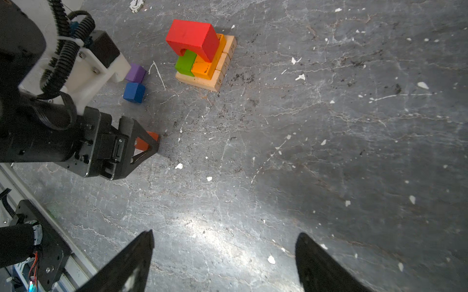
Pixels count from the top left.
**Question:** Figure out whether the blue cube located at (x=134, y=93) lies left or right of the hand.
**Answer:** left

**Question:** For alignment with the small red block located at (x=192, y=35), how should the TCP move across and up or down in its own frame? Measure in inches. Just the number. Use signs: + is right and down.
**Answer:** [-1.4, -4.3]

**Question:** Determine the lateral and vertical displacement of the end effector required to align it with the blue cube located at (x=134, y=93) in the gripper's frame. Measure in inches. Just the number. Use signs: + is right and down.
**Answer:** [-5.9, -1.4]

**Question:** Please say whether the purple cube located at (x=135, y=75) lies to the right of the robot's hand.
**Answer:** No.

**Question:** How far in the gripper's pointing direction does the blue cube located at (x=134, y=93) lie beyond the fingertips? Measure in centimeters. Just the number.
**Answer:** 23.0

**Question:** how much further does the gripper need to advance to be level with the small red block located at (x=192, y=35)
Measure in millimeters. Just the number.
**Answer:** 176

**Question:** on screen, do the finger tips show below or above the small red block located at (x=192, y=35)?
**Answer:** Below.

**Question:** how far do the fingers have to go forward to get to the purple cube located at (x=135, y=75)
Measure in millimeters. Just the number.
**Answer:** 253

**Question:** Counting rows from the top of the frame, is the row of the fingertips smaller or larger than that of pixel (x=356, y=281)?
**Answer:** Smaller.

